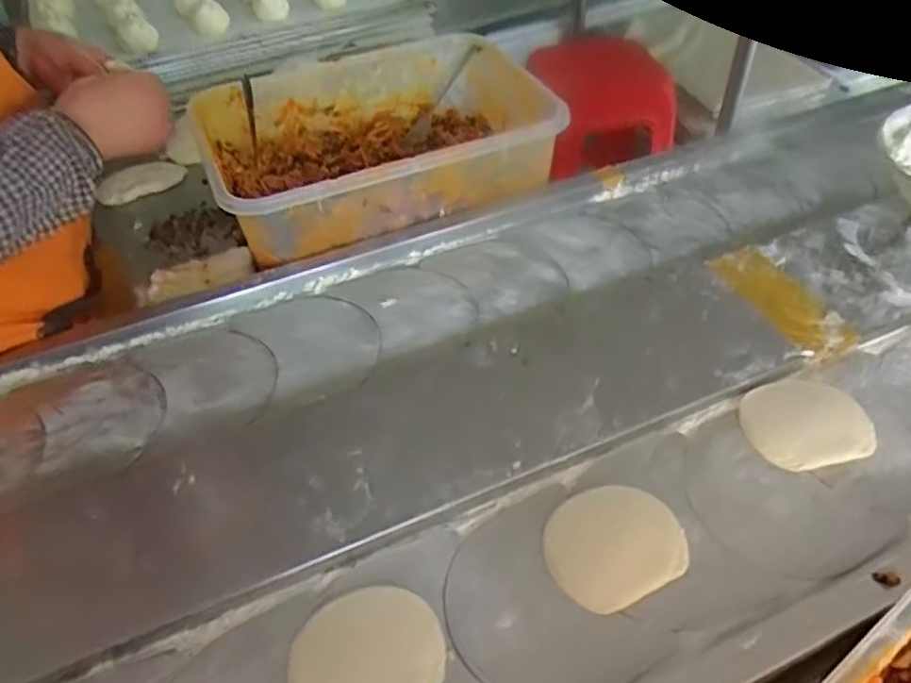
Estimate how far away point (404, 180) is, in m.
0.744
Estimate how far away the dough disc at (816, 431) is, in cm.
54.1
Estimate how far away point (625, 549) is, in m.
0.480
